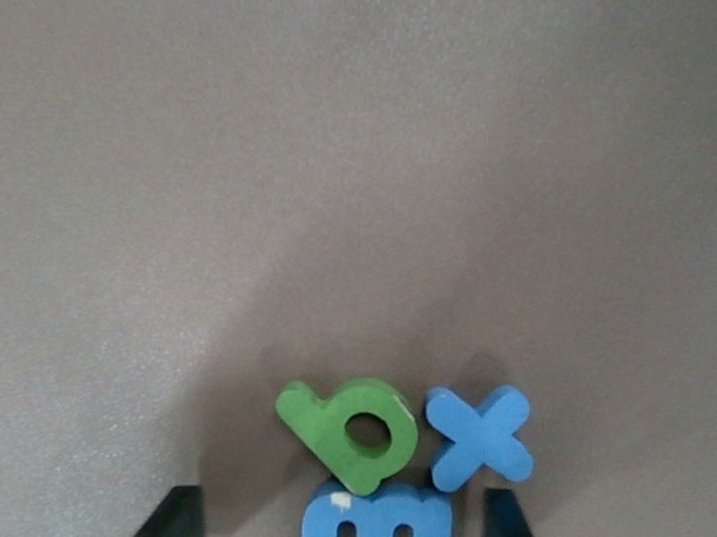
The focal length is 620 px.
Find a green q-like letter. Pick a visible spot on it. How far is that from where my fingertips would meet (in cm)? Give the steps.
Where the fingertips would meet: at (341, 533), depth ≈ 16.4 cm
Green q-like letter: at (317, 420), depth ≈ 14.5 cm
Forward = object depth - fingertip depth = 14.5 - 16.4 = -1.9 cm
Right of the fingertips ≈ -0.5 cm
Down from the fingertips ≈ -3.4 cm
Total distance = sqrt(forward^2 + right^2 + down^2) = sqrt((-1.9)^2 + (-0.5)^2 + (-3.4)^2) = 3.9 cm
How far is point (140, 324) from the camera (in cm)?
15.0
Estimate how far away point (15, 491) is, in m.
0.157
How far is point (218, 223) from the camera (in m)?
0.147
